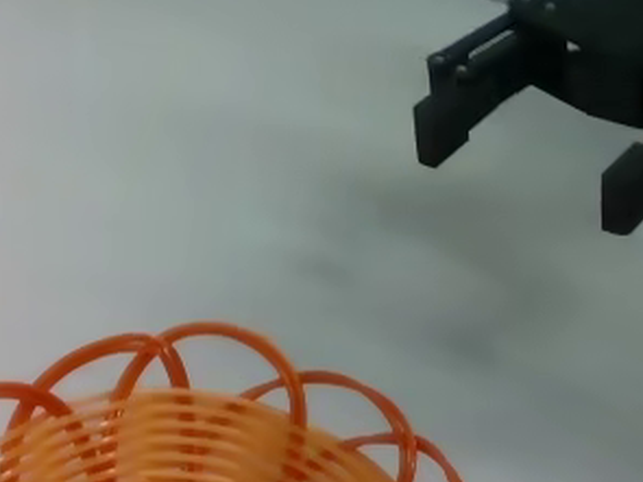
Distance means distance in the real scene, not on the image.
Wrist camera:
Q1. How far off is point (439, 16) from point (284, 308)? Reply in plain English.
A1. Somewhere around 37.3cm.

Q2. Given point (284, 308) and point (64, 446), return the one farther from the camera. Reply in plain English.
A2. point (284, 308)

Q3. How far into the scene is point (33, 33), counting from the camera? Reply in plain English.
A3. Its depth is about 63.2cm.

